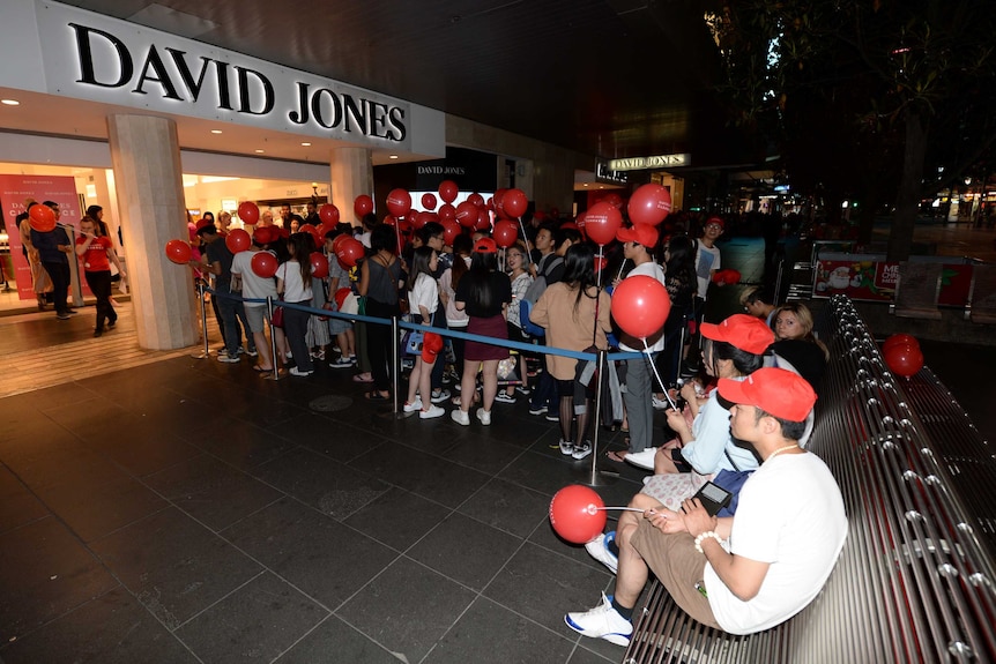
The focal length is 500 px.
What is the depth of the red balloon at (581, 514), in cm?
231.2
